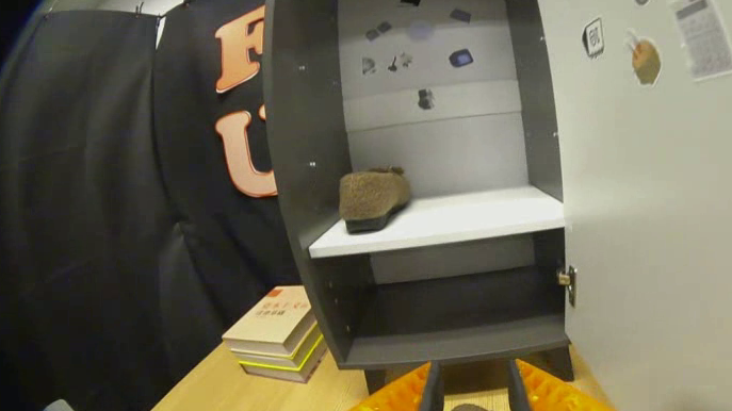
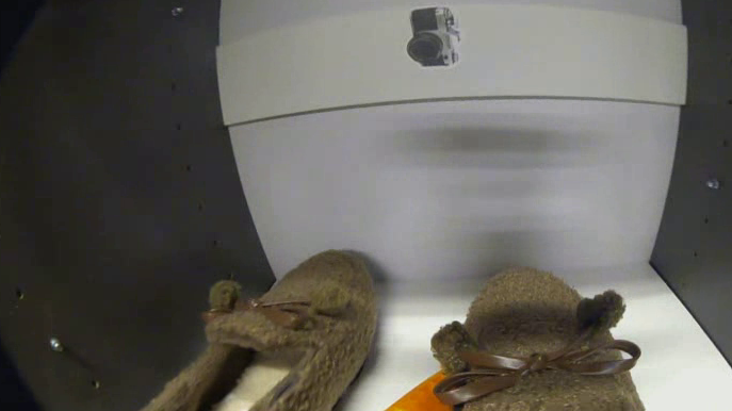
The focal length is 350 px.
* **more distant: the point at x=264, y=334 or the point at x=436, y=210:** the point at x=436, y=210
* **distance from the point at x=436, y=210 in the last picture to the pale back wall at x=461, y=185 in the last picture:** 2.7 cm
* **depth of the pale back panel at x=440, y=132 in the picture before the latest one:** 62.9 cm
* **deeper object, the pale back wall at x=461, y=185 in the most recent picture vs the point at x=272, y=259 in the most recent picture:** the point at x=272, y=259 in the most recent picture
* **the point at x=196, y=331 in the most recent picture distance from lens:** 19.7 cm
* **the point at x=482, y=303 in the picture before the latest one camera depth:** 52.4 cm
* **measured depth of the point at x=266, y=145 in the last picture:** 24.9 cm
